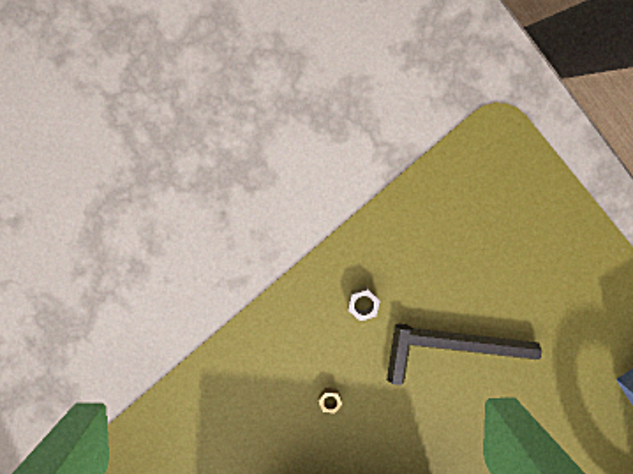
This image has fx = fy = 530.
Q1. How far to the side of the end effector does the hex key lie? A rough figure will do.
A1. Right by 0.07 meters.

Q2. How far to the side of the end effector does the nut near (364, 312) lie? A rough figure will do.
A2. Right by 0.03 meters.

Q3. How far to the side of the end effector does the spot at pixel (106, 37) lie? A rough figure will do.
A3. Left by 0.08 meters.

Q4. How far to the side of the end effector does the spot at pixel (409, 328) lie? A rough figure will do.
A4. Right by 0.05 meters.

